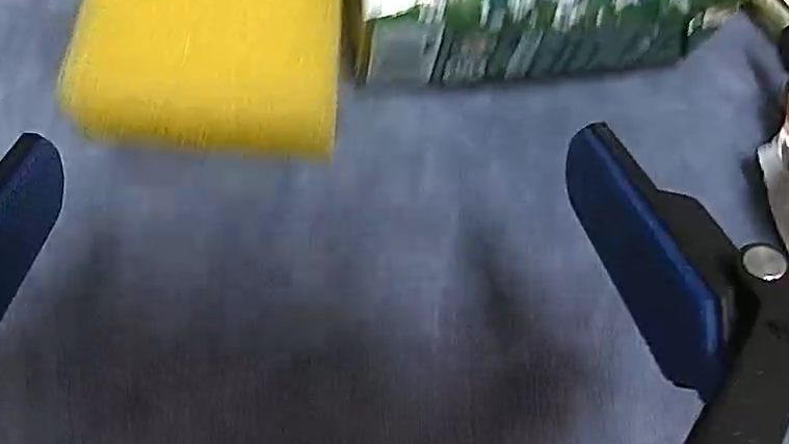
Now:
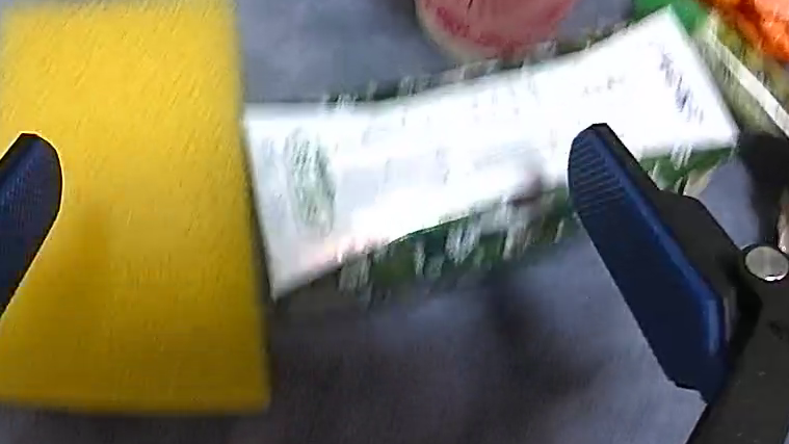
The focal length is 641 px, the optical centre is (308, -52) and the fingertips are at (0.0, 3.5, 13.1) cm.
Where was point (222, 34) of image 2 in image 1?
out of view
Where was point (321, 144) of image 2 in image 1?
out of view
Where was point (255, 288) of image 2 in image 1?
[339, 28]
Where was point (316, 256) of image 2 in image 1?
out of view
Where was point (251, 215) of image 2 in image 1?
out of view
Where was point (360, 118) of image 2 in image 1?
out of view
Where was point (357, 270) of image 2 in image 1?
[434, 9]
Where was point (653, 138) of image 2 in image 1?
out of view
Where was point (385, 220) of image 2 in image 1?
out of view
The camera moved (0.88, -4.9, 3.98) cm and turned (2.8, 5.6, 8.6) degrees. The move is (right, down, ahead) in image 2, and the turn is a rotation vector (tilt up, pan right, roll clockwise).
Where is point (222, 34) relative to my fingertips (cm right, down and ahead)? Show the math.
Same point in image 1: out of view, so can't triangulate
Depth by eye ≈ 18.2 cm
Right of the camera = (x - centre x) · depth / focal length = (222 - 308) · 18.2 / 641 = -2.4 cm
Down from the camera = (y - centre y) · depth / focal length = (34 - (-52)) · 18.2 / 641 = 2.4 cm
From the fingertips = (right, down, depth) - fingertips = (-2.4, 2.4, 18.2) - (0.0, 3.5, 13.1) = (-2.4, -1.1, 5.1) cm
Would the fingertips close on that exact spot? no
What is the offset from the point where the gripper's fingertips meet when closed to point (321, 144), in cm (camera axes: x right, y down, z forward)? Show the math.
Same point in image 1: out of view, so can't triangulate
Depth by eye ≈ 13.8 cm
Right of the camera = (x - centre x) · depth / focal length = (321 - 308) · 13.8 / 641 = 0.3 cm
Down from the camera = (y - centre y) · depth / focal length = (144 - (-52)) · 13.8 / 641 = 4.2 cm
From the fingertips = (right, down, depth) - fingertips = (0.3, 4.2, 13.8) - (0.0, 3.5, 13.1) = (0.3, 0.7, 0.7) cm
Would the fingertips close on that exact spot? maybe
